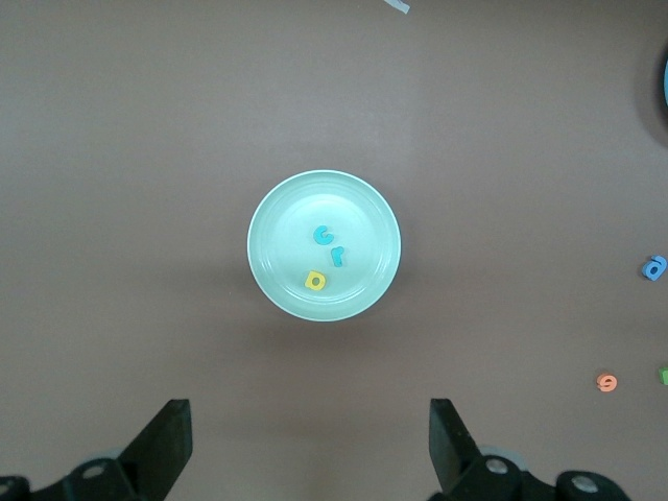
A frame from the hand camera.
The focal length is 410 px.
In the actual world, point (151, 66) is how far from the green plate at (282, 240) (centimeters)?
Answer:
About 27.1 centimeters, straight-line.
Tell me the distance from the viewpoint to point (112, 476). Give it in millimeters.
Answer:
It's 101 millimeters away.
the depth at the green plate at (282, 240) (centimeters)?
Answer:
Around 53.6 centimeters.
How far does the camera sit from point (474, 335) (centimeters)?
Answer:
I'd say 57.5 centimeters.
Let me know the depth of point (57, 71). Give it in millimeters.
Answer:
The camera is 497 millimeters from point (57, 71).
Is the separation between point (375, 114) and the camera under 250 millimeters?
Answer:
no
